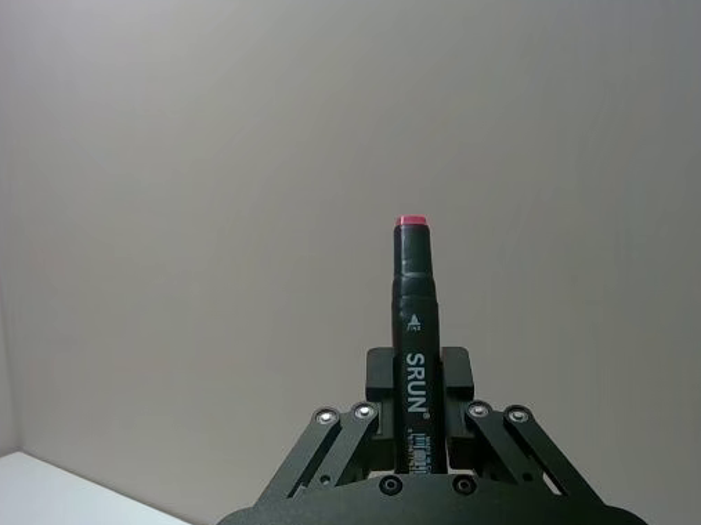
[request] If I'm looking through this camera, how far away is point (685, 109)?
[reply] About 259 millimetres from the camera.
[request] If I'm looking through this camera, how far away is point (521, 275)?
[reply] About 323 millimetres from the camera.
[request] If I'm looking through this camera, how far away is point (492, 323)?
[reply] About 338 millimetres from the camera.
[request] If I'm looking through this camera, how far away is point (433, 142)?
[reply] About 350 millimetres from the camera.
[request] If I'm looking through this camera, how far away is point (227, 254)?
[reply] About 489 millimetres from the camera.
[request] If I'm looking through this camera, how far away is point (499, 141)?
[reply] About 322 millimetres from the camera.
